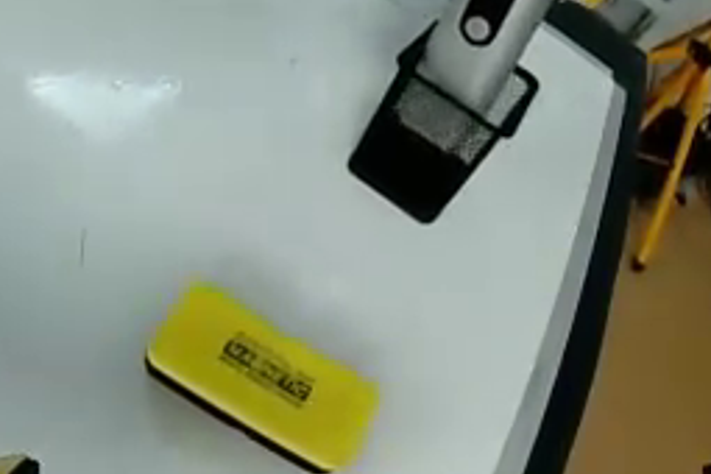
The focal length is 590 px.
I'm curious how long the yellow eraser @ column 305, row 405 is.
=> Roughly 10.9 cm.
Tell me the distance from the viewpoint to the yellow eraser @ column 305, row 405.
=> Roughly 26.5 cm.
